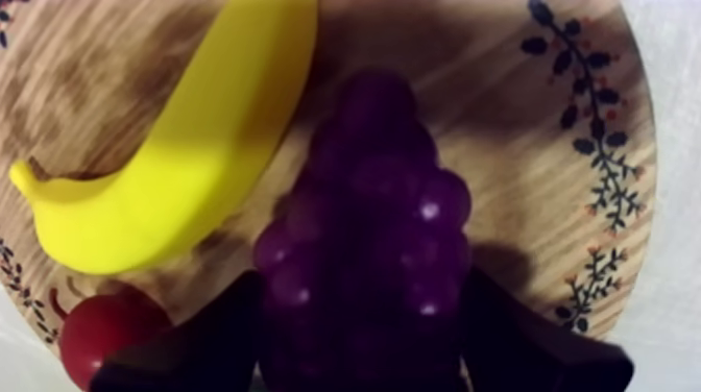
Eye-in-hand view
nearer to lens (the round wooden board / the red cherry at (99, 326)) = The round wooden board.
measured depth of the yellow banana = 3.6 in.
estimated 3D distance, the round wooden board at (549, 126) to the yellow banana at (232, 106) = 3.6 in.
